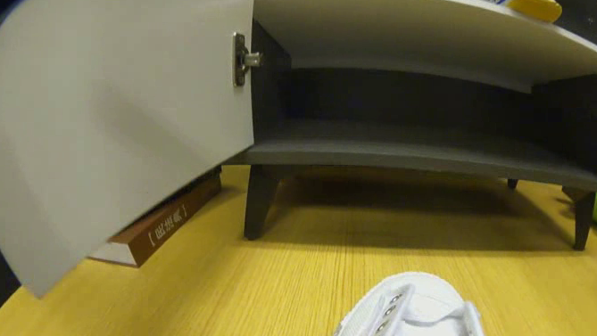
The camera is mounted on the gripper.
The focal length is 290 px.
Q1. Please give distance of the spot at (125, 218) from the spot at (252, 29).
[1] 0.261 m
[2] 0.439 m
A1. [1] 0.261 m

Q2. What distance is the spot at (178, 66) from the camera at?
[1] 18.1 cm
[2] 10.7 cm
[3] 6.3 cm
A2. [1] 18.1 cm

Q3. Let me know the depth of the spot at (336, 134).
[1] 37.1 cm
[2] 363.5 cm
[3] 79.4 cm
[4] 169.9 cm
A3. [1] 37.1 cm

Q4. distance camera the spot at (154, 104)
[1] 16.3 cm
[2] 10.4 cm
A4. [1] 16.3 cm

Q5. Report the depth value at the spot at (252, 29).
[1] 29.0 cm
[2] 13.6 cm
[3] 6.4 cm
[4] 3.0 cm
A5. [1] 29.0 cm

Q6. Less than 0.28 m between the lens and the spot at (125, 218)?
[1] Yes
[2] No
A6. [1] Yes

